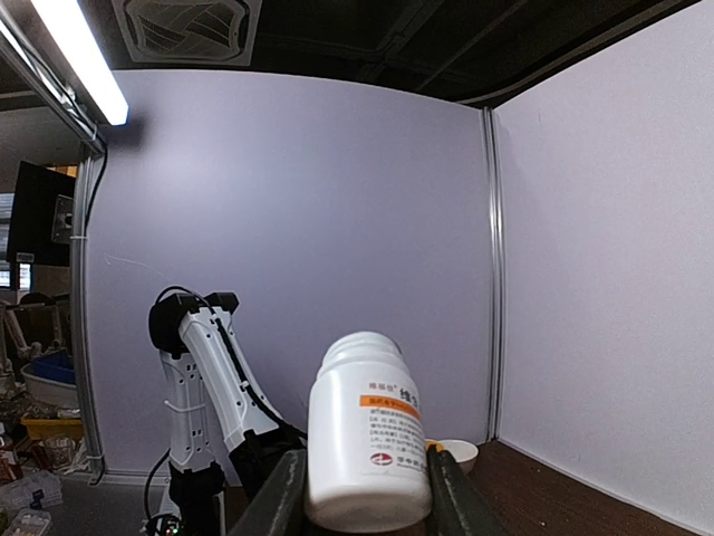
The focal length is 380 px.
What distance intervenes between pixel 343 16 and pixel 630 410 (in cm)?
284.9

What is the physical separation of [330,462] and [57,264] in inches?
37.67

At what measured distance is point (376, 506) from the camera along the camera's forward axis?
74 millimetres

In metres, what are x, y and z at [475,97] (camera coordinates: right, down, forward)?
(1.116, -1.649, 3.377)

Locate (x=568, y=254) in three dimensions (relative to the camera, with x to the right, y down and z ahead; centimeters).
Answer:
(46.6, -2.5, 77.2)

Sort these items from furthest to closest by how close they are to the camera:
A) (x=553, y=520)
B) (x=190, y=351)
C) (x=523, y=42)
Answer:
1. (x=523, y=42)
2. (x=553, y=520)
3. (x=190, y=351)

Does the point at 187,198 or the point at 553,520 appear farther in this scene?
the point at 187,198

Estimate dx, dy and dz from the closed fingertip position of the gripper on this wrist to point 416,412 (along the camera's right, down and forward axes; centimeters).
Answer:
(1.4, -1.3, 0.9)

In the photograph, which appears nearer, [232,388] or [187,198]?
[232,388]

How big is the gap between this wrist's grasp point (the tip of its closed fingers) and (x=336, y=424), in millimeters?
16

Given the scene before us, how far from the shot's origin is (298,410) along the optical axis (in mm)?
800

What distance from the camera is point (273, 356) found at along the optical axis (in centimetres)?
78.7

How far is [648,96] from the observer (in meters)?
0.535

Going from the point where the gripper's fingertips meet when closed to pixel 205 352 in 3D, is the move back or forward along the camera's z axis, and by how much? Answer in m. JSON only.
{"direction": "forward", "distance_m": 0.330}

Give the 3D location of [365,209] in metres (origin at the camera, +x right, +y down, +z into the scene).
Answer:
(0.006, -0.129, 0.872)

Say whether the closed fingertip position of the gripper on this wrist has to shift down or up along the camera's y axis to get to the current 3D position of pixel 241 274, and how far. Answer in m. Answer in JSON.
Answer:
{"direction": "up", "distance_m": 0.036}

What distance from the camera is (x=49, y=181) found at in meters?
0.655

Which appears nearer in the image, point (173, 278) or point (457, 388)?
point (173, 278)

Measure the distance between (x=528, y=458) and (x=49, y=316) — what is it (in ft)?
6.088

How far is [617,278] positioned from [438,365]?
48.8 cm

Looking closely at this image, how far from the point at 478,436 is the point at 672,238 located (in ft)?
2.415

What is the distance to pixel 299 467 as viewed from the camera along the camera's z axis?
0.082 meters

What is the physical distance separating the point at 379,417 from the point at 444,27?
3.203 meters

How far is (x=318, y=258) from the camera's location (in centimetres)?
83.0

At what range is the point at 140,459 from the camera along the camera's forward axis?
66.3 cm

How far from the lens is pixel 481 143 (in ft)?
3.293

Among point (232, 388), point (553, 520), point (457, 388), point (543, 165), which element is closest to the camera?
point (232, 388)
